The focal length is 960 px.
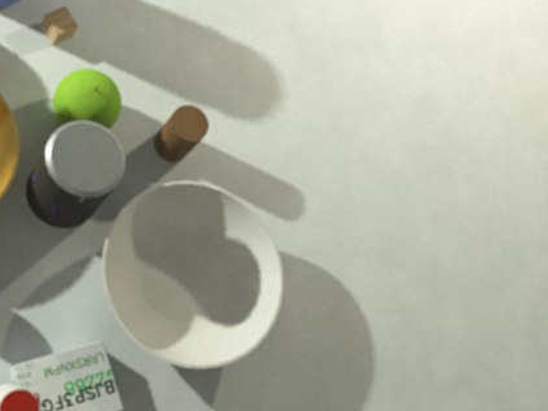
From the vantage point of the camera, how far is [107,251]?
0.90 m

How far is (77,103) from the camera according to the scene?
92.6 centimetres

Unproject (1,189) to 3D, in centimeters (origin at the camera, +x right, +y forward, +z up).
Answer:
(-25.3, 88.0, 1.5)

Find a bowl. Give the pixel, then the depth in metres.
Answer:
[192, 274], 0.980 metres

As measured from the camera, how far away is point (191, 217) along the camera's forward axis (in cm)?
98.2

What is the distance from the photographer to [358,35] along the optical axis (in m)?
1.17

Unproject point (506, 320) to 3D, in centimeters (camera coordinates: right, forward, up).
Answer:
(26.5, 112.6, -13.1)

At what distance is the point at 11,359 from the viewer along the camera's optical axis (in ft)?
2.90

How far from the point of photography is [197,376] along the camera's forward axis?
954 mm

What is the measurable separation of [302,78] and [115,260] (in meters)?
0.33

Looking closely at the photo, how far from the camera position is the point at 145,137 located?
3.312 feet

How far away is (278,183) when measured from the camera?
3.473ft

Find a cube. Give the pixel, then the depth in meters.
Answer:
(59, 25), 0.980 meters
